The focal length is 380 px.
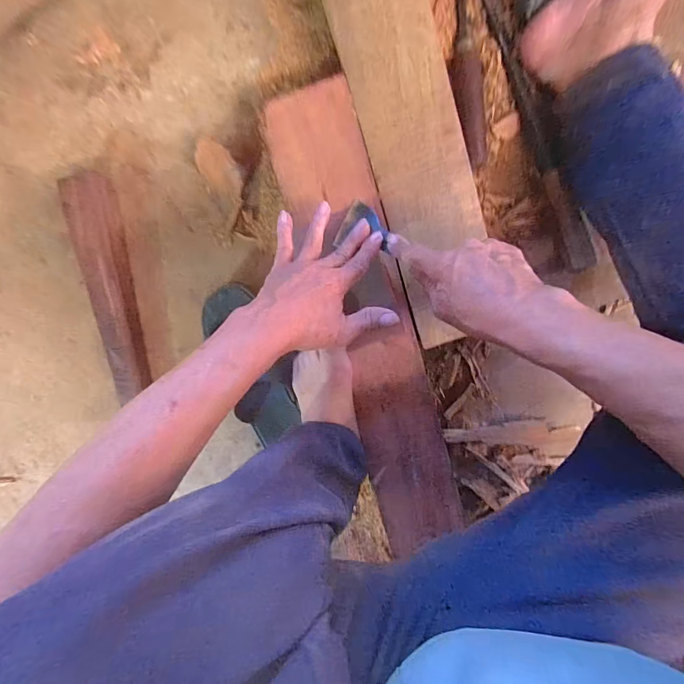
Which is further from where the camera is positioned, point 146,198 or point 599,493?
point 146,198

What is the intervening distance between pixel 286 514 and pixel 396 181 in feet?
1.125

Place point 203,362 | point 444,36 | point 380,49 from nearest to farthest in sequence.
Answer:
point 203,362 < point 380,49 < point 444,36

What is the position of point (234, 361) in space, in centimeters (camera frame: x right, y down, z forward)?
(-8.2, 1.5, 29.1)

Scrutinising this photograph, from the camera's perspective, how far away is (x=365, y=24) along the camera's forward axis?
388 mm

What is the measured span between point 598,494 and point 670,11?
0.536 meters

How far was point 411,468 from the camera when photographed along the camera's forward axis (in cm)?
46.4

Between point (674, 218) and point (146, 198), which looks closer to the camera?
point (674, 218)

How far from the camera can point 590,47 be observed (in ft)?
1.271

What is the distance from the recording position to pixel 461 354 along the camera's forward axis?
50.8 cm

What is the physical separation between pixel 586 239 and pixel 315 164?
32.4 cm

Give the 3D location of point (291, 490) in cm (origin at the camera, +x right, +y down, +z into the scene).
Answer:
(-3.9, 11.2, 28.8)

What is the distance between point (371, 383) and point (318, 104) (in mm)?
311

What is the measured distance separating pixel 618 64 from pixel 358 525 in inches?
24.72

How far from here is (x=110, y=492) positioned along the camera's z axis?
23.5 centimetres

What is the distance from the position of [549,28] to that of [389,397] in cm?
43.3

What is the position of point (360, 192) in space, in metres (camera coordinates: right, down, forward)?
(0.021, -0.164, 0.418)

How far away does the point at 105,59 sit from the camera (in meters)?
0.498

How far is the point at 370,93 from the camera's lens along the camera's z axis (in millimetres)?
399

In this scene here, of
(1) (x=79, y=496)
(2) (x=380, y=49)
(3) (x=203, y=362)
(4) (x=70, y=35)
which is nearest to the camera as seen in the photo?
(1) (x=79, y=496)

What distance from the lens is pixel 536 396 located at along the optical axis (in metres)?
0.509

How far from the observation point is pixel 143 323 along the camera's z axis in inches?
21.50

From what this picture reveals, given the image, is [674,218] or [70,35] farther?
[70,35]
